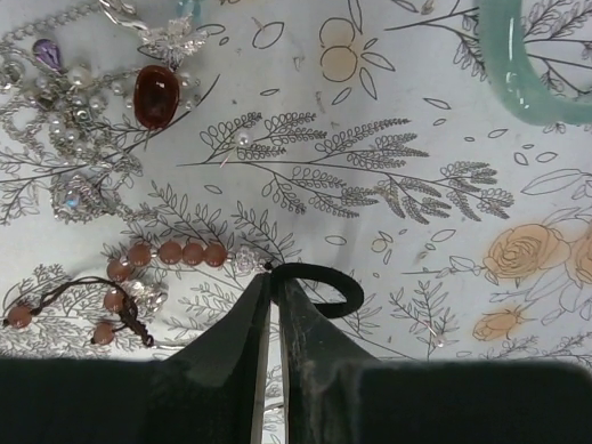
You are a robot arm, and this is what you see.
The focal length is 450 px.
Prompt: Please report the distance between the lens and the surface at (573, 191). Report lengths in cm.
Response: About 16.0cm

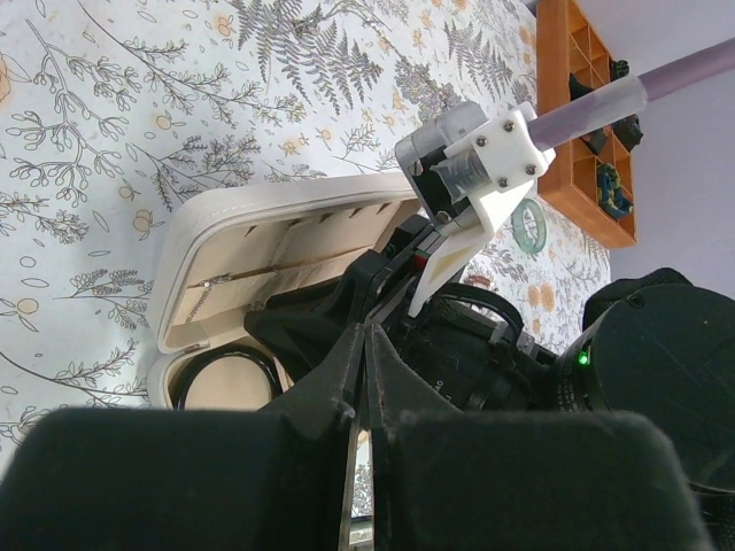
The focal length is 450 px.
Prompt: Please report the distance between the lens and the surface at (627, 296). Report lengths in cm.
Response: About 12.9cm

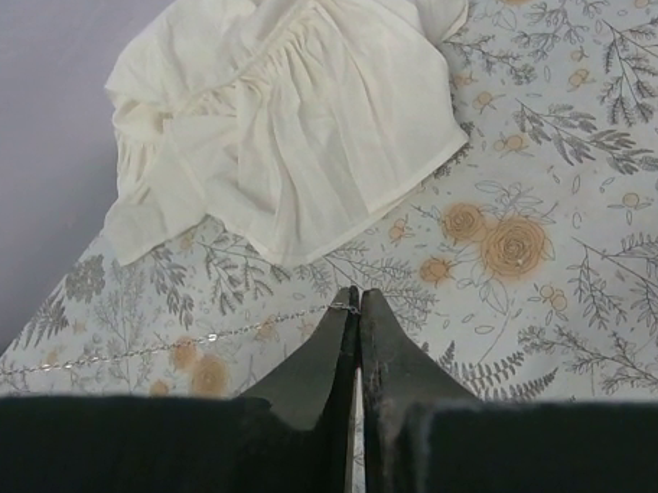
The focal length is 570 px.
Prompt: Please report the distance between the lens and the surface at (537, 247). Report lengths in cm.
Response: About 35.5cm

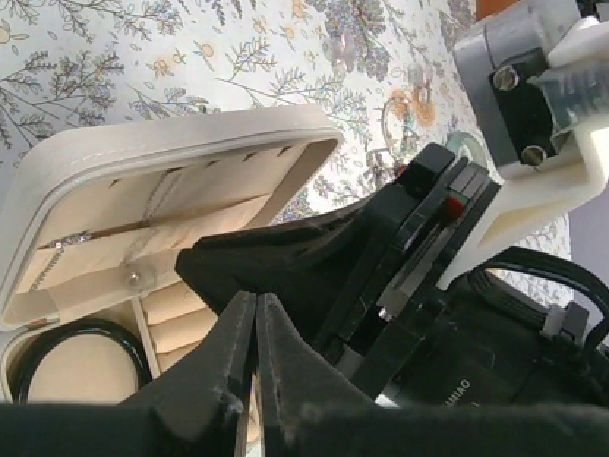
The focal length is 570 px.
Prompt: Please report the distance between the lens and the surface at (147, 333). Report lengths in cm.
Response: About 28.3cm

